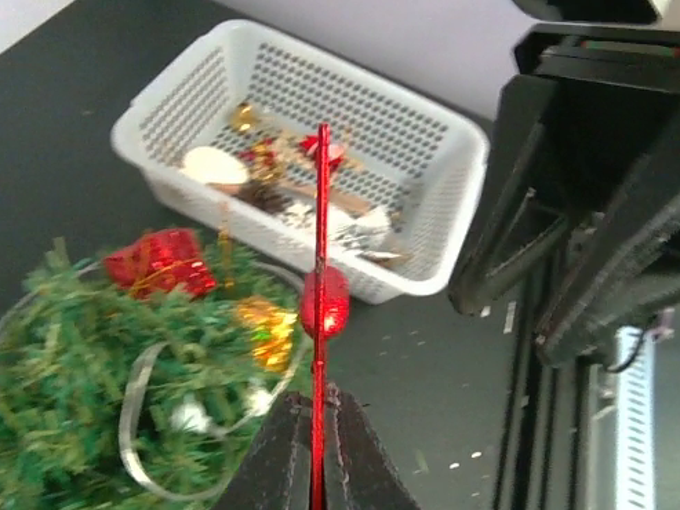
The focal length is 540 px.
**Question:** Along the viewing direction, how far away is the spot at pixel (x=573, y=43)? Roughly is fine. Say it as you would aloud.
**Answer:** eighteen centimetres

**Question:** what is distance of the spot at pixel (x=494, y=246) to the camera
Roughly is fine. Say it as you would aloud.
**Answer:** eighteen centimetres

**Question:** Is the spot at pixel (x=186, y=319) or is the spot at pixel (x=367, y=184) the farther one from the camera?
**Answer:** the spot at pixel (x=367, y=184)

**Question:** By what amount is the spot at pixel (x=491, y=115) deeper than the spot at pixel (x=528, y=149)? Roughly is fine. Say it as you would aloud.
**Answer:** seventy-three centimetres

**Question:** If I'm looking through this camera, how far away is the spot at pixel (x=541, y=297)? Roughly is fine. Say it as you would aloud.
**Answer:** sixty-seven centimetres

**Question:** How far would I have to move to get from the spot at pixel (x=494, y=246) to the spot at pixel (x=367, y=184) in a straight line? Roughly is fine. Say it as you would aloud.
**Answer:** fifty-one centimetres

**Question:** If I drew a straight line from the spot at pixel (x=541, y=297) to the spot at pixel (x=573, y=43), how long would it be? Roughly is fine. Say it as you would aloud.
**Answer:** fifty-two centimetres

